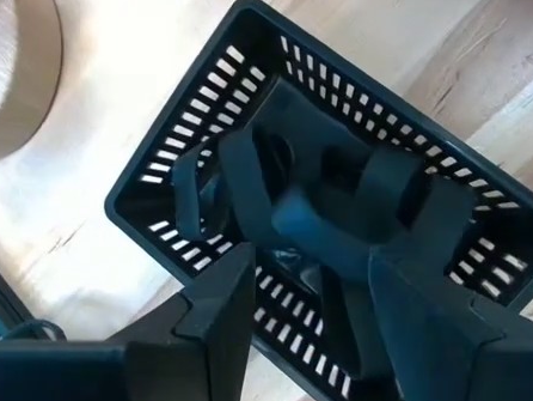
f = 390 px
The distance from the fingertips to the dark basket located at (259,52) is 110 mm.
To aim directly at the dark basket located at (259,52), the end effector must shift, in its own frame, up.
